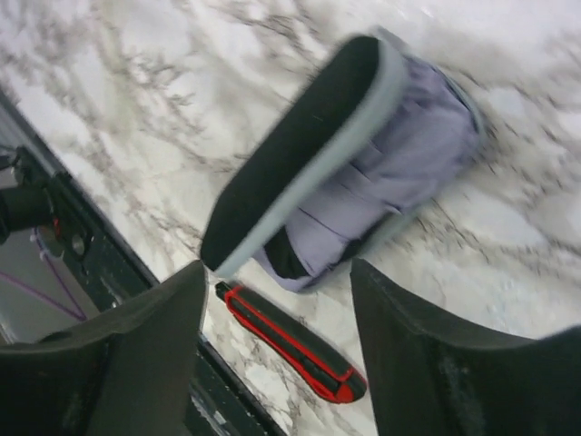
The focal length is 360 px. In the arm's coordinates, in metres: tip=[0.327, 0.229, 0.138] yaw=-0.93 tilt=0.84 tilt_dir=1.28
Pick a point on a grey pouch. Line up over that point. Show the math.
Grey pouch: pixel (349, 190)
Spot straight below the gripper: (353, 228)
Gap right in the picture ≈ 0.002 m
Gap up in the picture ≈ 0.024 m
Picture right, in the arm's axes = (cos(yaw), sin(yaw)) = (cos(-0.93), sin(-0.93)) = (0.598, -0.802)
Picture up, in the arm's axes = (-sin(yaw), cos(yaw)) = (0.802, 0.598)
Move = gap right × picture right + gap up × picture up = 0.002 × (0.598, -0.802) + 0.024 × (0.802, 0.598) = (0.020, 0.013) m
Target = tip + move = (0.327, 0.229) + (0.020, 0.013) = (0.347, 0.242) m
Length of the move = √(0.020² + 0.013²) = 0.024 m
Already lined up (within 0.02 m)? 0.024 ≥ 0.02, so no
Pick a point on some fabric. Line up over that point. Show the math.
Fabric: pixel (428, 141)
Spot straight below the gripper: (353, 228)
Gap right in the picture ≈ 0.041 m
Gap up in the picture ≈ 0.050 m
Picture right, in the arm's axes = (cos(yaw), sin(yaw)) = (cos(-0.93), sin(-0.93)) = (0.598, -0.802)
Picture up, in the arm's axes = (-sin(yaw), cos(yaw)) = (0.802, 0.598)
Move = gap right × picture right + gap up × picture up = 0.041 × (0.598, -0.802) + 0.050 × (0.802, 0.598) = (0.065, -0.003) m
Target = tip + move = (0.327, 0.229) + (0.065, -0.003) = (0.392, 0.226) m
Length of the move = √(0.065² + (-0.003)²) = 0.065 m
Already lined up (within 0.02 m)? 0.065 ≥ 0.02, so no
